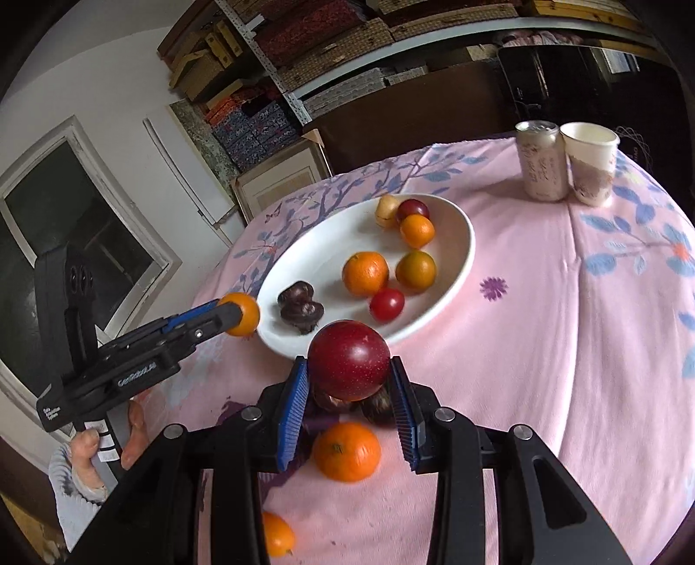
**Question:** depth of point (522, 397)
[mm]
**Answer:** 142 mm

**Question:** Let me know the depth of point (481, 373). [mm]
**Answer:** 170 mm

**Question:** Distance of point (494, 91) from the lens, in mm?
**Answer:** 665 mm

